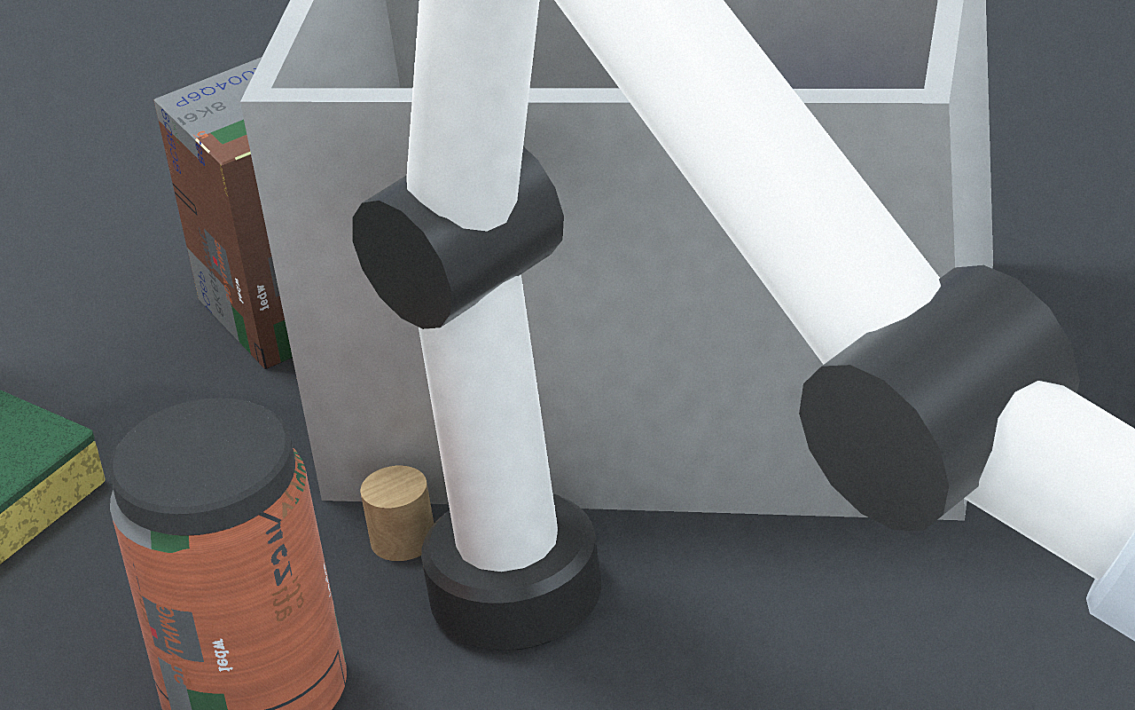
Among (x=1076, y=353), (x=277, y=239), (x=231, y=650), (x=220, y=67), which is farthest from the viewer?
(x=220, y=67)

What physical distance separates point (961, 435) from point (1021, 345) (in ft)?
0.125

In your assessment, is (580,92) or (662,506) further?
(662,506)

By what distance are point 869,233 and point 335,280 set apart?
17.18 inches

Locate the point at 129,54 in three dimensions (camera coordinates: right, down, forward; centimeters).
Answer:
(-25.9, -17.7, 174.1)

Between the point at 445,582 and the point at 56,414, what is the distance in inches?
9.55

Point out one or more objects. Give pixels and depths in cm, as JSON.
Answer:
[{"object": "jar", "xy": [226, 560], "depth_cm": 118.2}]

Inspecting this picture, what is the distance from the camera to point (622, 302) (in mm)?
1281

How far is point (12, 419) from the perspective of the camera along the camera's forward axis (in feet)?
4.616

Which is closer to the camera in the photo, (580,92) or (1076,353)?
(580,92)

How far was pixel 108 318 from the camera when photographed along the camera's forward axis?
1523 millimetres

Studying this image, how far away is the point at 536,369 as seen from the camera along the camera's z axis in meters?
1.312

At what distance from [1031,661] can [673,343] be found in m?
0.206

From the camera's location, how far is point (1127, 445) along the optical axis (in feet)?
2.894

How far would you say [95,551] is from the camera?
1370 millimetres

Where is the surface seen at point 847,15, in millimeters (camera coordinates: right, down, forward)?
(132, -160, 1393)

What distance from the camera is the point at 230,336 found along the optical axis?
149.8cm

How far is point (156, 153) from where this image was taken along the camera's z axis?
5.409ft
